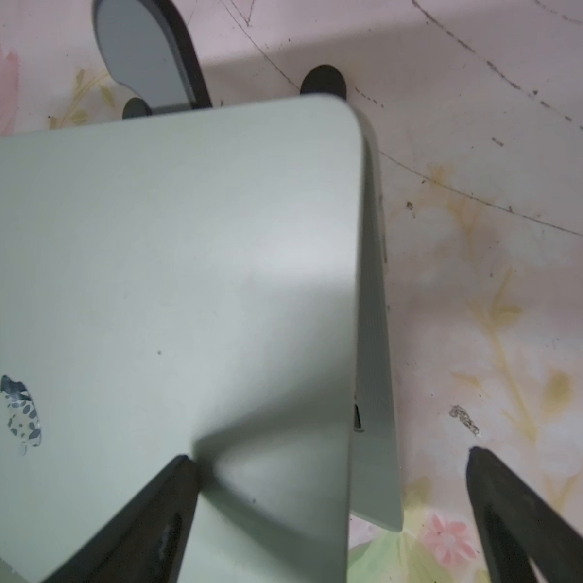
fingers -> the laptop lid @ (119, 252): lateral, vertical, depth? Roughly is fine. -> Left: 69 millimeters / up: 49 millimeters / forward: 36 millimeters
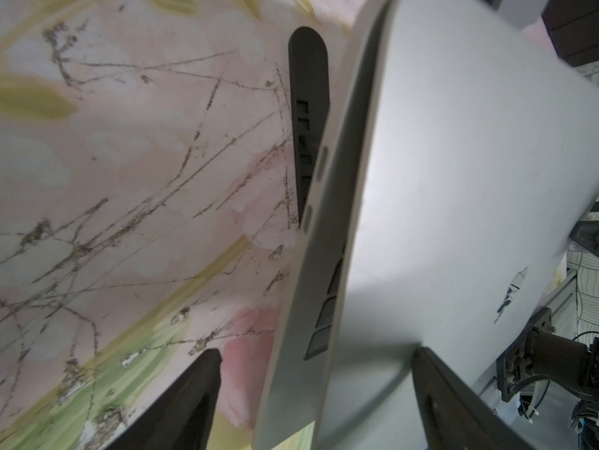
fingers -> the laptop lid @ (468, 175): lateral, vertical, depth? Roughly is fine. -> Right: 42 millimeters / up: 67 millimeters / forward: 5 millimeters
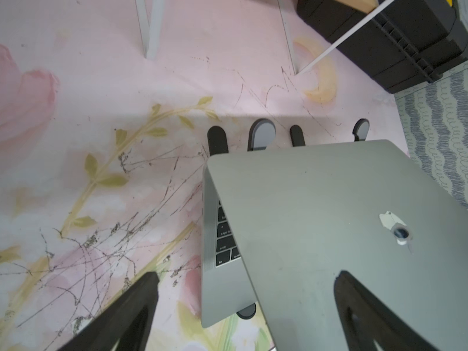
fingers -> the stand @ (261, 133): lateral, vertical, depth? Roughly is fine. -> Right: 14 millimeters / up: 31 millimeters / forward: 126 millimeters
